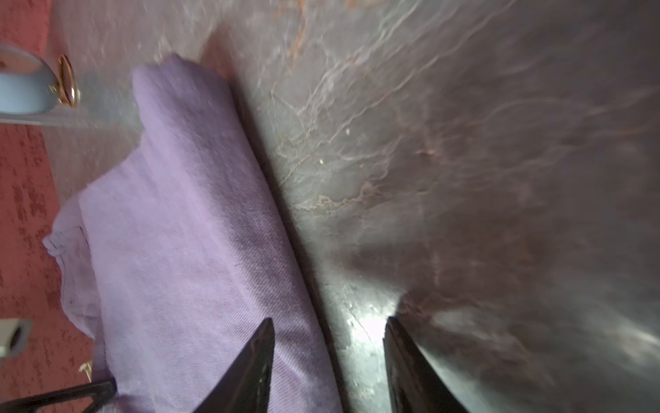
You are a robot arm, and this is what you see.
**Question:** How far off is the cloth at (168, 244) from the hand's fingertips?
**Answer:** Roughly 0.126 meters.

